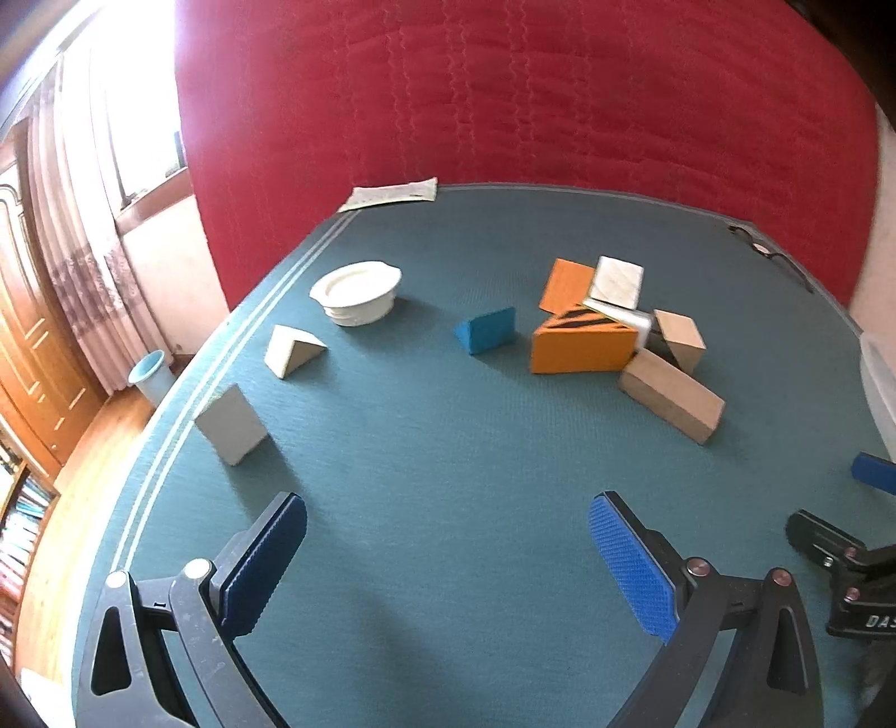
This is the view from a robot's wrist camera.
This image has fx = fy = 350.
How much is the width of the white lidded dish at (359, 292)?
5.6 centimeters
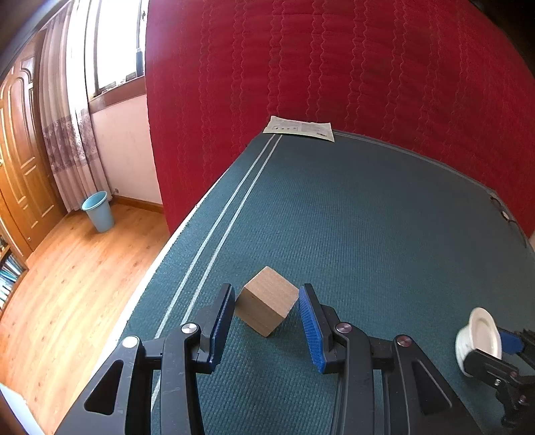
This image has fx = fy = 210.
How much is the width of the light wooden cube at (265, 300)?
3.0 centimeters
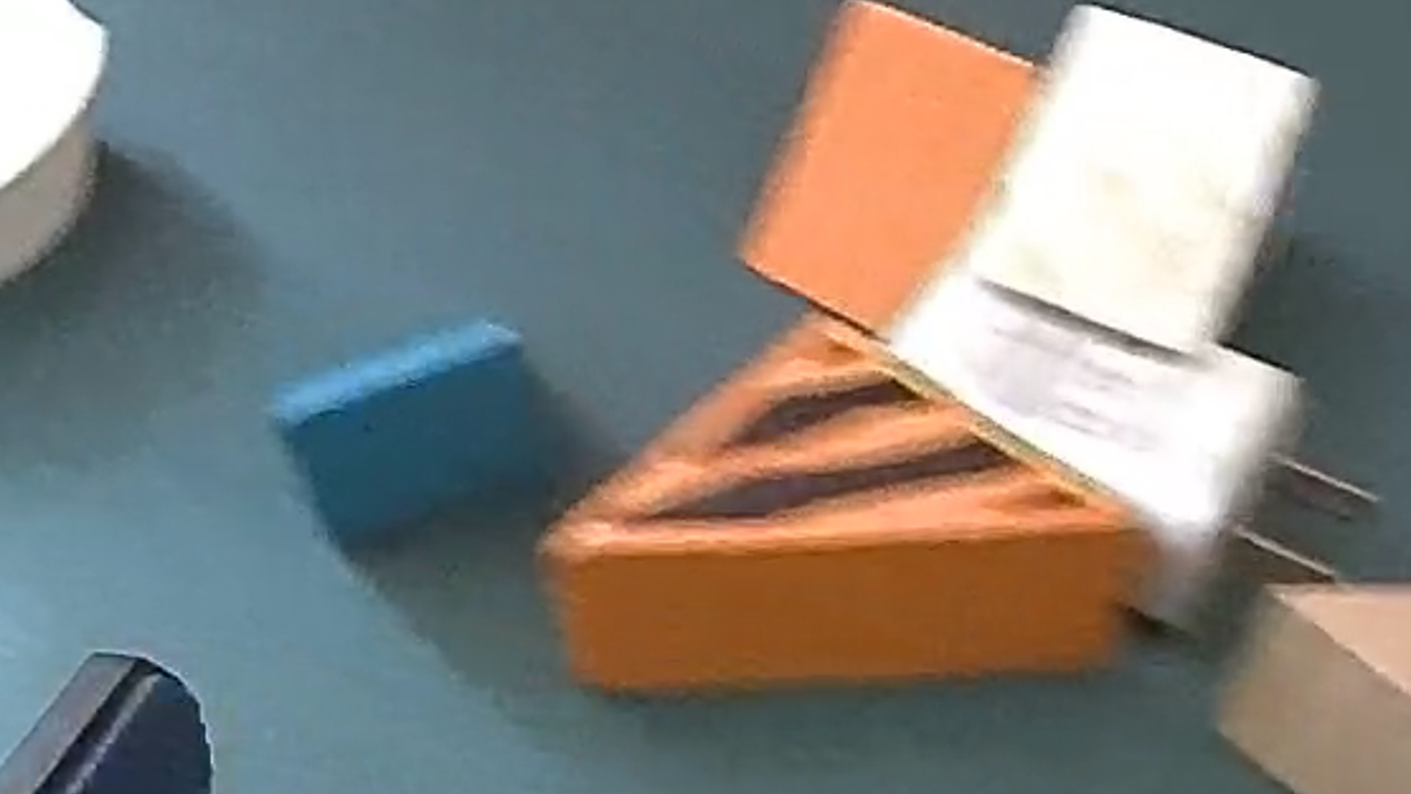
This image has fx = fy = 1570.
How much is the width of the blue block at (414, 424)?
3.1 centimeters
